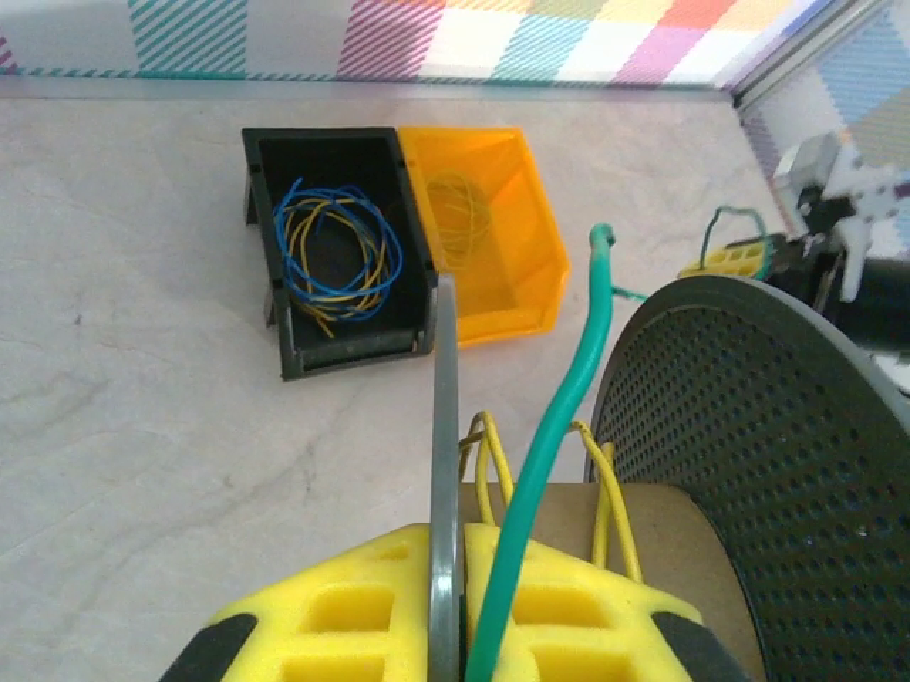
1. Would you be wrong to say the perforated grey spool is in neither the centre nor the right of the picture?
Yes.
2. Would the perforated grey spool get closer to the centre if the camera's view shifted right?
Yes.
